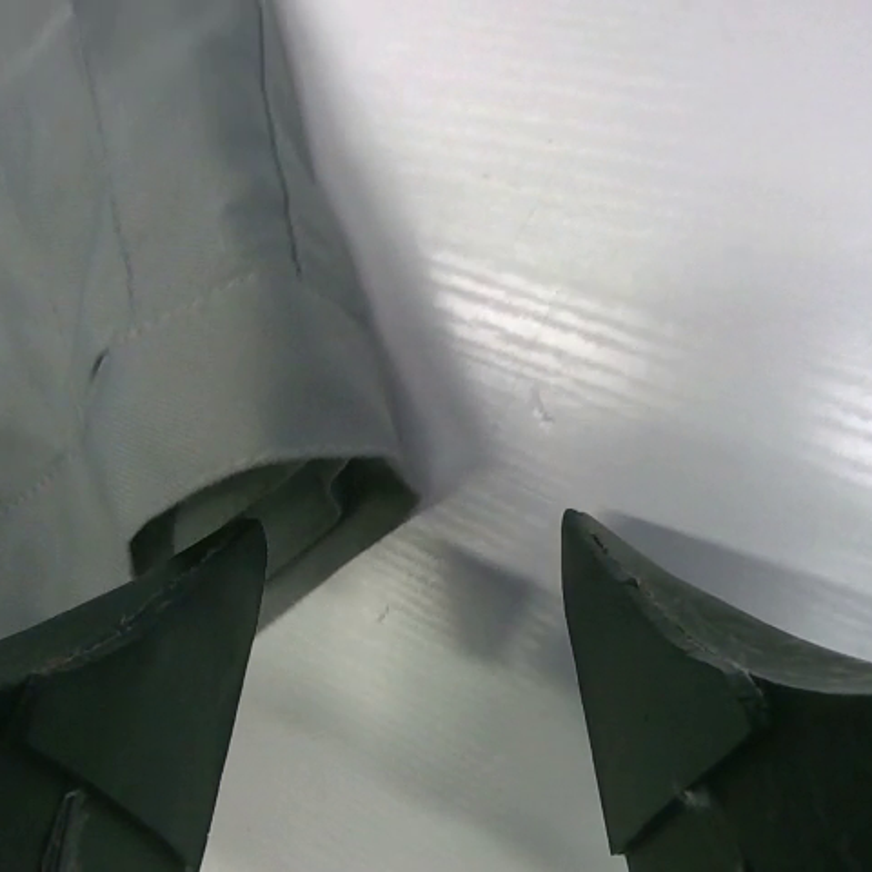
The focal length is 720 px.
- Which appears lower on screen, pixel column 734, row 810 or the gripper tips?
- Pixel column 734, row 810
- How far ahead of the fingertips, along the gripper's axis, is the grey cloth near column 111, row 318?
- About 3.4 cm
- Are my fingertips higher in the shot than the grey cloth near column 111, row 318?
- No
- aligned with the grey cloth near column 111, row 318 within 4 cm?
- No
